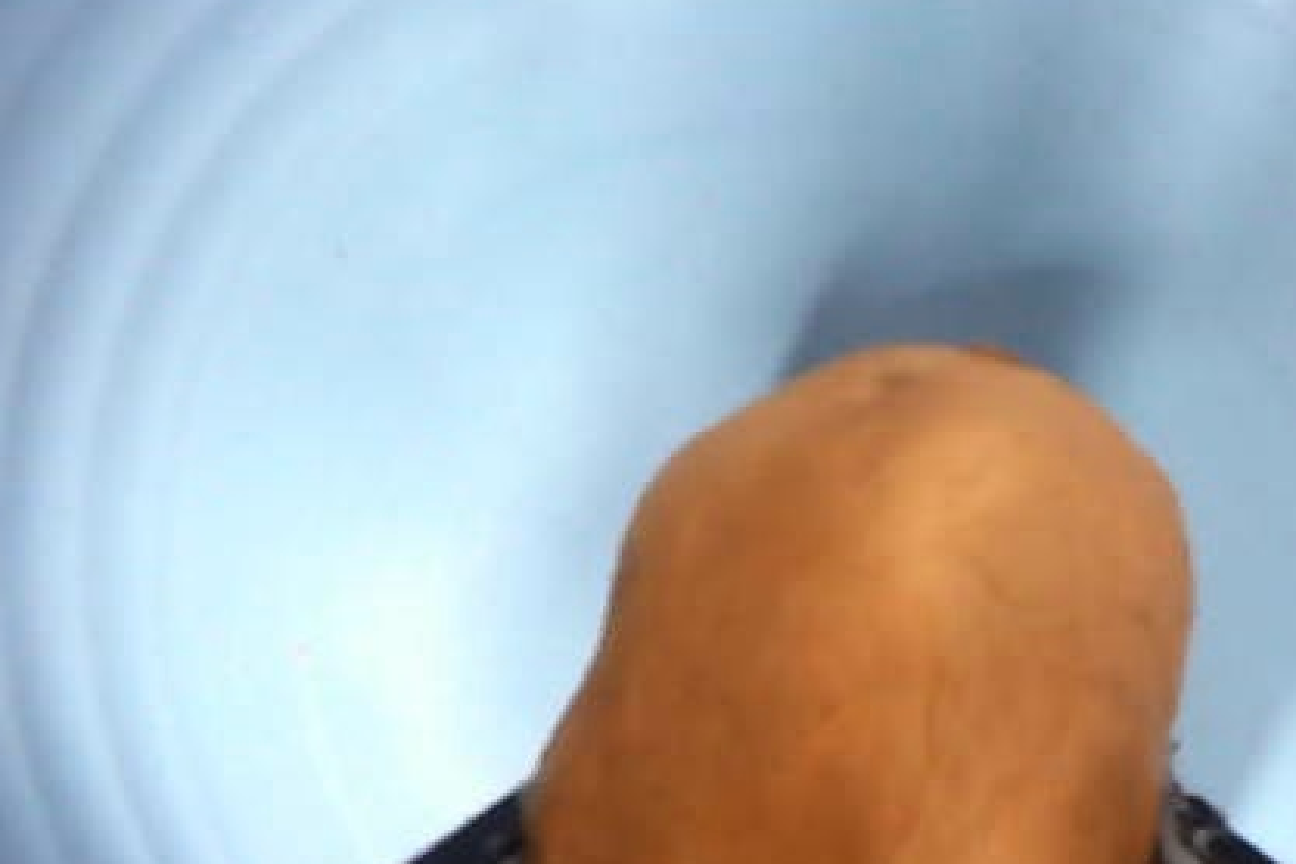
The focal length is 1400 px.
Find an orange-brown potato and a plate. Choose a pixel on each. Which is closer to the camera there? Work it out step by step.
Orange-brown potato: at (853, 781), depth ≈ 9.9 cm
Plate: at (334, 181), depth ≈ 14.1 cm
Compare the depths: 9.9 < 14.1
Closer: orange-brown potato
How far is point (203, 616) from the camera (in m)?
0.158
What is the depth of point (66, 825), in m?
0.161
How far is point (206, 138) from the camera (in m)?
0.138
